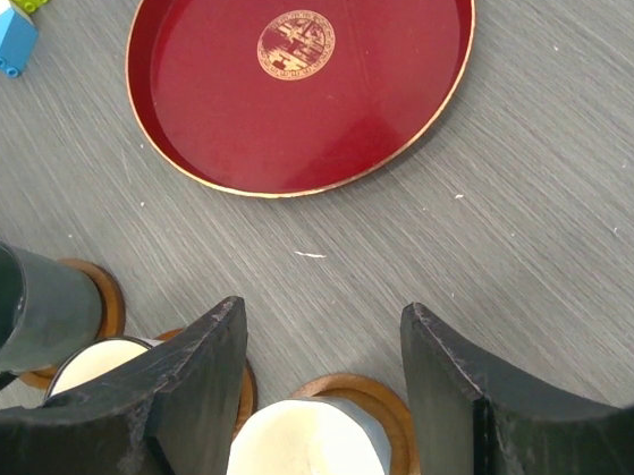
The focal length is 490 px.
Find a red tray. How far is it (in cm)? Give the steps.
Position in the image: (296, 69)
Edge pixels: (128, 85), (456, 85)
Size in pixels = 456 - 128 = 328 px
Actual size: about 28.3 cm
Distance from the camera = focal length * actual size / size in pixels = 490 * 28.3 / 328 = 42.3 cm
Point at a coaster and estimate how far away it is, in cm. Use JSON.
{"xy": [356, 388], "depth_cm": 34.6}
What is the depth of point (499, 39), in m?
0.401
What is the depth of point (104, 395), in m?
0.077
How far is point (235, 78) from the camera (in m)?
0.437
